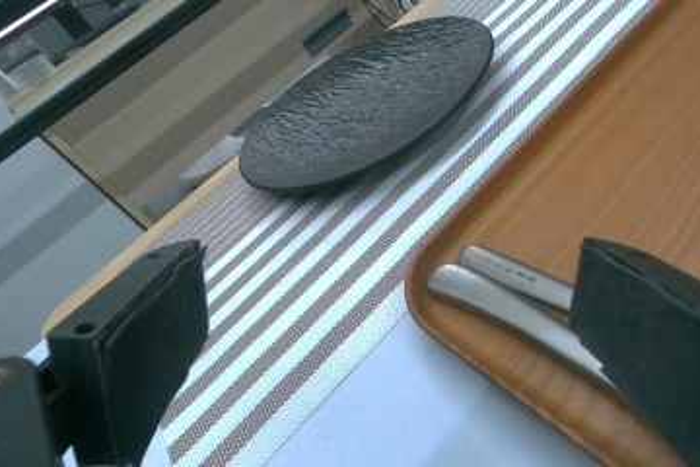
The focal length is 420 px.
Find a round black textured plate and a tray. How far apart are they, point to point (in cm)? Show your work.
Round black textured plate: at (378, 94), depth ≈ 33.1 cm
Tray: at (629, 172), depth ≈ 17.7 cm
Difference in the image plane ≈ 12.5 cm
Depth difference = 33.1 - 17.7 = 15.4 cm
Total distance = √(difference in the image plane² + depth difference²) = √(12.5² + 15.4²) = 19.8 cm
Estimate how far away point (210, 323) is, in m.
0.25
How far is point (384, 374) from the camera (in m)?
0.17
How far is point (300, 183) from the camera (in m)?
0.27
